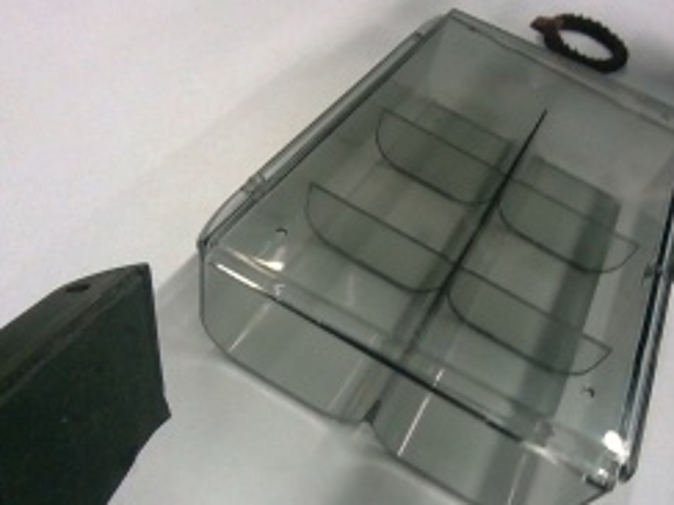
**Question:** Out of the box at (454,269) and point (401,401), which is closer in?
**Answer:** Point (401,401)

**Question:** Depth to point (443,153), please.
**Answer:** ~28.4 centimeters

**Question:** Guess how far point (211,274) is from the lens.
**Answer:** ~16.5 centimeters

